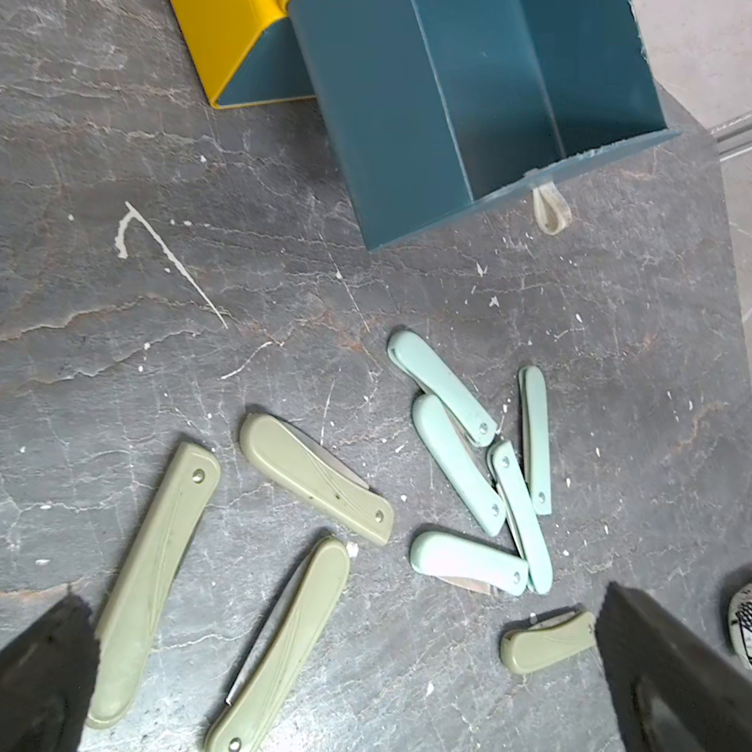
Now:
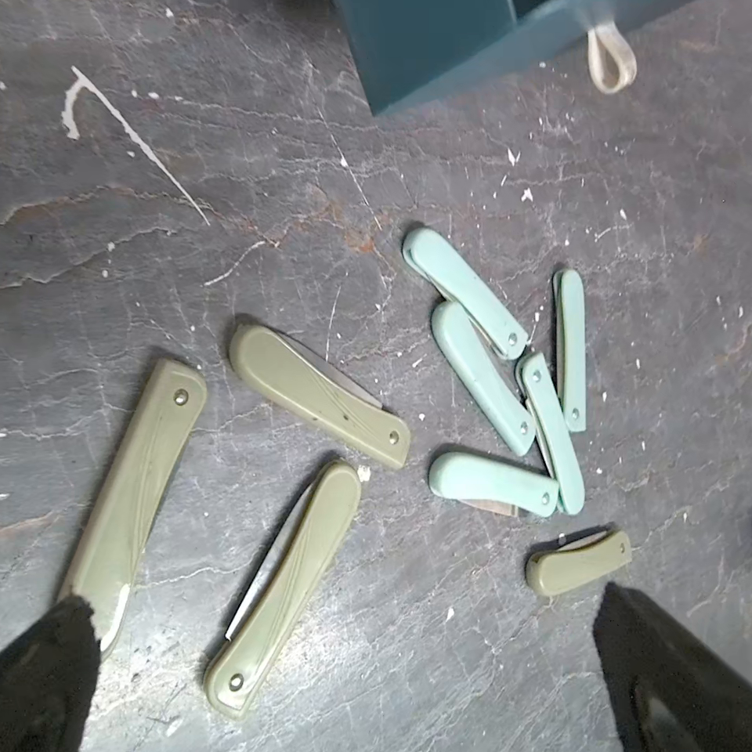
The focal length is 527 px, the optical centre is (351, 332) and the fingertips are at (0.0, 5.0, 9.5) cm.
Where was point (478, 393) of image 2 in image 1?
[453, 477]
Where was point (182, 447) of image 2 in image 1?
[197, 521]
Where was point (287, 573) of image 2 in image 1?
[282, 642]
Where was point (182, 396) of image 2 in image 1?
[199, 475]
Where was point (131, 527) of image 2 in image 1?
[151, 594]
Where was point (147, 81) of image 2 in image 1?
[183, 212]
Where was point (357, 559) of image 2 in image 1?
[345, 631]
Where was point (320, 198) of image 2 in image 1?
[319, 305]
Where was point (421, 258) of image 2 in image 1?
[403, 357]
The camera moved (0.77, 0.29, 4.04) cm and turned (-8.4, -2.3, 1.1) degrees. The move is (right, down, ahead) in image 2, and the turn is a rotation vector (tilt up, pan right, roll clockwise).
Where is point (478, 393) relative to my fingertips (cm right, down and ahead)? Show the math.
Match in image 1: (453, 477)
Lens distortion: small
Without the rotation = (453, 477) rotated by (8.4, 2.3, -1.1) degrees = (474, 395)
Parallax in x = 474 - 478 = -4 px, too small to triangulate
Depth ≈ 28.8 cm
Right of the camera ≈ 6.9 cm
Down from the camera ≈ 3.1 cm
From the fingertips = (right, down, depth) - fingertips = (6.9, 3.1, 28.8) - (0.0, 5.0, 9.5) = (6.9, -1.9, 19.3) cm
Would the fingertips close on that exact spot? no
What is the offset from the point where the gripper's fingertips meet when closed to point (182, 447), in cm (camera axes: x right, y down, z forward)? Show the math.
Match in image 1: (197, 521)
Lens distortion: small
Without the rotation = (197, 521) rotated by (8.4, 2.3, -1.1) degrees = (228, 439)
Parallax in x = 228 - 182 = 46 px
Pixels from centre = 228 - 351 = -123 px
Depth = (focal length · move right - pixels from centre · move ahead) / parallax = (527 · 0.77 - (-123) · 4.04) / 46 = (405.79 - (-496.92)) / 46 = 902.71 / 46 = 19.6 cm
Right of the camera ≈ -6.3 cm
Down from the camera ≈ 4.0 cm
From the fingertips = (right, down, depth) - fingertips = (-6.3, 4.0, 19.6) - (0.0, 5.0, 9.5) = (-6.3, -1.0, 10.1) cm
Would the fingertips close on that exact spot? no
